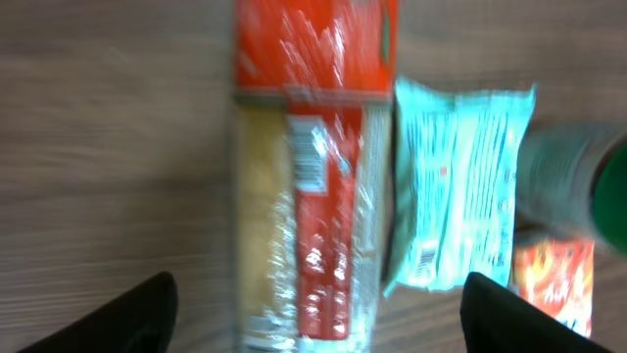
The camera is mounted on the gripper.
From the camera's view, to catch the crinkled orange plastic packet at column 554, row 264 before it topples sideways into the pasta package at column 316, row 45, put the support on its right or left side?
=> Left.
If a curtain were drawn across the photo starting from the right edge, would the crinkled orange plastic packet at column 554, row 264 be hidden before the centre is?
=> Yes.
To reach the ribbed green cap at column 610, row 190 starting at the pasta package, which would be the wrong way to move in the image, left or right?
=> Left.
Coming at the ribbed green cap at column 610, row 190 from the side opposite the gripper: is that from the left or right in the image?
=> Right.
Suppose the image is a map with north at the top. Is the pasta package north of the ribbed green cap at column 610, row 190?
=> Yes.
